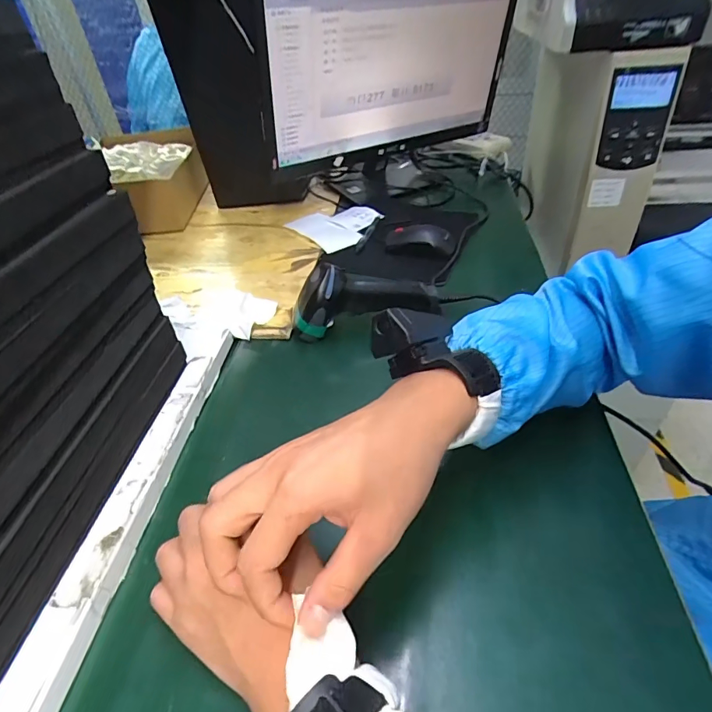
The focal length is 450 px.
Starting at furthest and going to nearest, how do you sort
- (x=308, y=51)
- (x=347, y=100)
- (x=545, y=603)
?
(x=347, y=100), (x=308, y=51), (x=545, y=603)

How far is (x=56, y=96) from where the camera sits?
1.080 feet

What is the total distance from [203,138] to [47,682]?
780 millimetres

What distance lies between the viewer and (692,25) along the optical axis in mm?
538

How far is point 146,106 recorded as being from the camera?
1.565 meters

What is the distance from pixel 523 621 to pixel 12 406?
0.347m

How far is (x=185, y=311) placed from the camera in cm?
59.5

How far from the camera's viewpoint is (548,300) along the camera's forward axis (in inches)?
14.49

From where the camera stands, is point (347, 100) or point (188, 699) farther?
point (347, 100)

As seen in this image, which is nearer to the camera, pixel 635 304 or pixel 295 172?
pixel 635 304

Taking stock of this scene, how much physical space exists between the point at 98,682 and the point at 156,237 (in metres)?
0.683

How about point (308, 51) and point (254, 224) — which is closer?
point (308, 51)

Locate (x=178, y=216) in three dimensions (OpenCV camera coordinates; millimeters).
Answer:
(-323, -255, 817)

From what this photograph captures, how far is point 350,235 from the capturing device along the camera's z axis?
762 millimetres

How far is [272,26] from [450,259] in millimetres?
433

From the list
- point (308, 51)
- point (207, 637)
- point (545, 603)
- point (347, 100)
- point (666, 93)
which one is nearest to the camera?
point (207, 637)

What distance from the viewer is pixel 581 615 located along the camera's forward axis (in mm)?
293

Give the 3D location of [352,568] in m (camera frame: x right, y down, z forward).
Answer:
(-0.002, 0.109, 0.231)

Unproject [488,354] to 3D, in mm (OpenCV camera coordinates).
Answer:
(93, -1, 315)

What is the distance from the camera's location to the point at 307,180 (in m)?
0.818

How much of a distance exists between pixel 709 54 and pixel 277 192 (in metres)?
0.682

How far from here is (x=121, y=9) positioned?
1.366 m

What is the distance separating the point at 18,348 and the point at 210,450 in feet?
0.592
